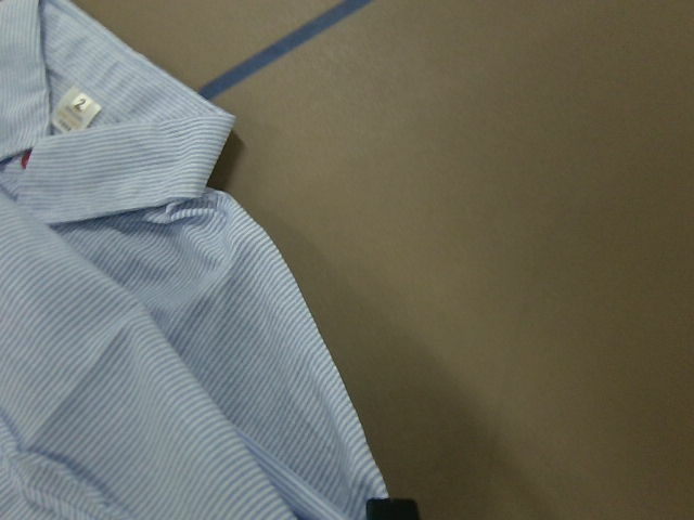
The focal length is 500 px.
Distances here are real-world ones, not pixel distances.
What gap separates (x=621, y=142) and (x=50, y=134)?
28.0 centimetres

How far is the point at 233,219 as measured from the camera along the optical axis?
225mm

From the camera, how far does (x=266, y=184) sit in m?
0.25

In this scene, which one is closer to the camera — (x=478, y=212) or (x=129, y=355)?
(x=129, y=355)

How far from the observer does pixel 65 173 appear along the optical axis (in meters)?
0.24

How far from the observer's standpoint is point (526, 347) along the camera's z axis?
0.22 meters

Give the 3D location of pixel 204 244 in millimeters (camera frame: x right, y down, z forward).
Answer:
(-65, -6, 227)

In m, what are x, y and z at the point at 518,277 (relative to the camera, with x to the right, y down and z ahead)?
(0.076, 0.009, 0.224)

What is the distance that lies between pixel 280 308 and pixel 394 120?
0.363ft

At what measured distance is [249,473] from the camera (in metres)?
0.16

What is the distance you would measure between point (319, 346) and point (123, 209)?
0.12m

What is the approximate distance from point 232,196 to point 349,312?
8.3 centimetres

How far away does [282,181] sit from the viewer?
0.25m

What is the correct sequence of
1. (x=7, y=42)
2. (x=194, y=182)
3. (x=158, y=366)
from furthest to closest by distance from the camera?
(x=7, y=42)
(x=194, y=182)
(x=158, y=366)

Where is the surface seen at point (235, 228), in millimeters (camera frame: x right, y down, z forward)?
(-50, -14, 223)

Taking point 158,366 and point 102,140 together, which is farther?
point 102,140

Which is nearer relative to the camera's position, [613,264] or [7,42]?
[613,264]

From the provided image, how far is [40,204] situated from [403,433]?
201 mm

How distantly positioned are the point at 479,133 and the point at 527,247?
6.0cm

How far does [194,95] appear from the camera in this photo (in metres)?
0.25

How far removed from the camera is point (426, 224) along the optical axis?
23.4 centimetres

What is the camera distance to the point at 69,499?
0.16 m

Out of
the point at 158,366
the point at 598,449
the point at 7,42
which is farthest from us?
the point at 7,42
